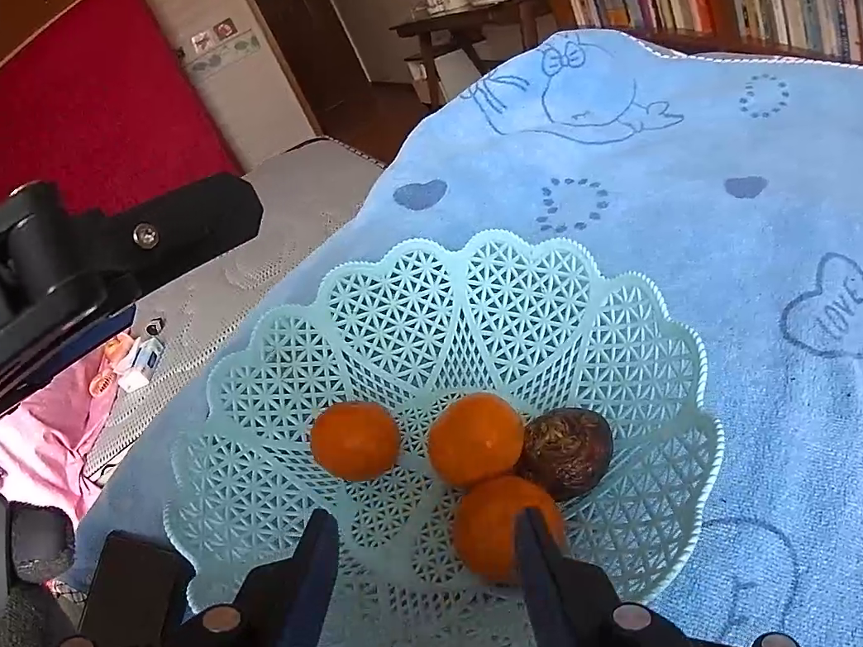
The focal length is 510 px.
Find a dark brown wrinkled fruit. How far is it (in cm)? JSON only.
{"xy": [565, 444], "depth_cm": 18.7}
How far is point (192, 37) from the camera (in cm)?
254.8
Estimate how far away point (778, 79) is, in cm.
32.2
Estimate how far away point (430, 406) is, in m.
0.25
